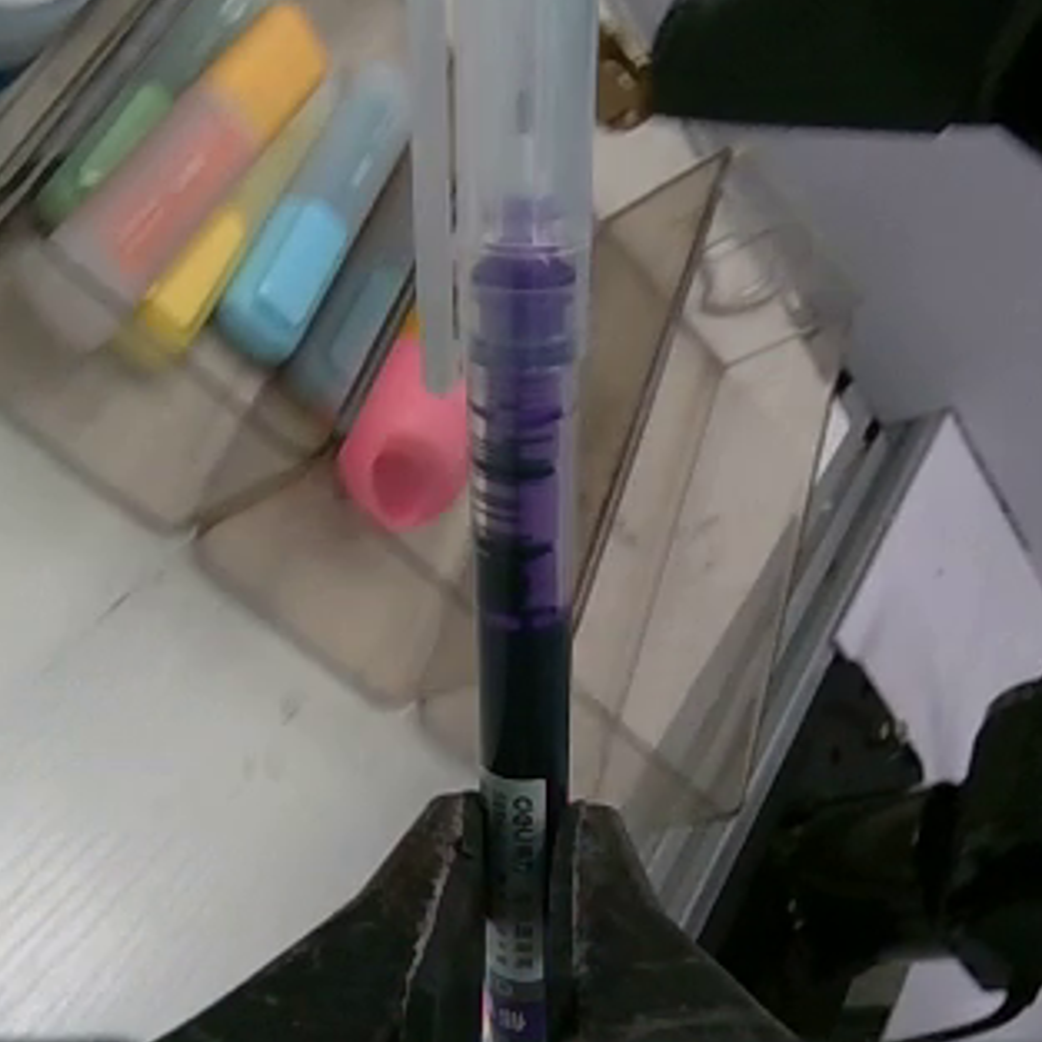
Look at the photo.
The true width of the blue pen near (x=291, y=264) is 21 mm.
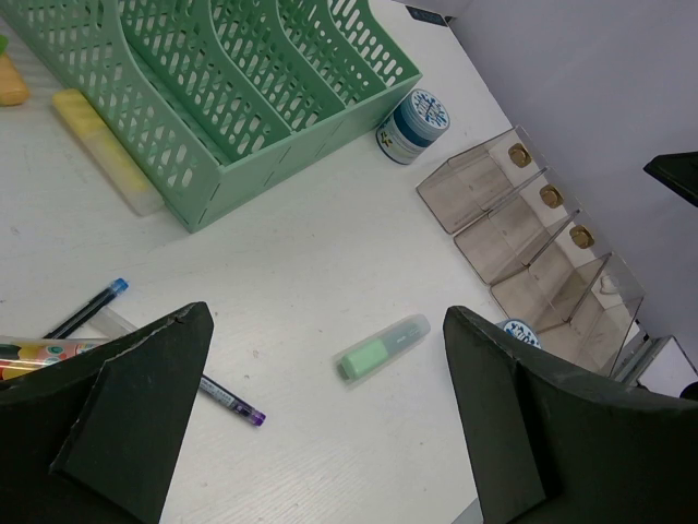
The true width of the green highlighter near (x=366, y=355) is 26 mm.
